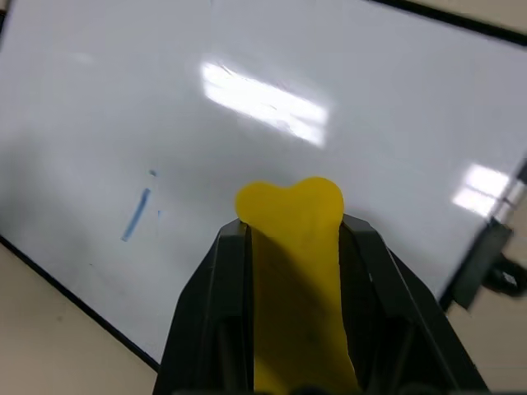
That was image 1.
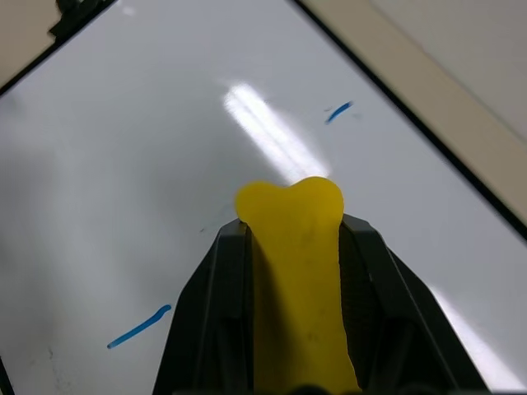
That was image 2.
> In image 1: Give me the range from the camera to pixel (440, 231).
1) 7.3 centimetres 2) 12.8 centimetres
2) 12.8 centimetres
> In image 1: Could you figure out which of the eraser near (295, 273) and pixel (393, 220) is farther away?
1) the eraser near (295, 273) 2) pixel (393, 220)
2) pixel (393, 220)
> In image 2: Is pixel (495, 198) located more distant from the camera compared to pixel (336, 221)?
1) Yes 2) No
1) Yes
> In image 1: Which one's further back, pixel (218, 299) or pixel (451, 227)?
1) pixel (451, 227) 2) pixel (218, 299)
1) pixel (451, 227)
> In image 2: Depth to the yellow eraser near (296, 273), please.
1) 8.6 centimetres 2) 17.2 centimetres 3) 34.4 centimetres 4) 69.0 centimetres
1) 8.6 centimetres
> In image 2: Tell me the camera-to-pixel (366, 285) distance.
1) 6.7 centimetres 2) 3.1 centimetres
1) 6.7 centimetres
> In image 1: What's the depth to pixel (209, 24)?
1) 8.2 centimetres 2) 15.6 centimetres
2) 15.6 centimetres
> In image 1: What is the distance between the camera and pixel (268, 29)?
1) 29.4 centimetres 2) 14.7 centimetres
2) 14.7 centimetres
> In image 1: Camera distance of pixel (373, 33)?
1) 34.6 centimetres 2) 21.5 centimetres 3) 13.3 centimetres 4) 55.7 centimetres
3) 13.3 centimetres
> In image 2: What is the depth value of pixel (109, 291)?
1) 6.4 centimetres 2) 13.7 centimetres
2) 13.7 centimetres
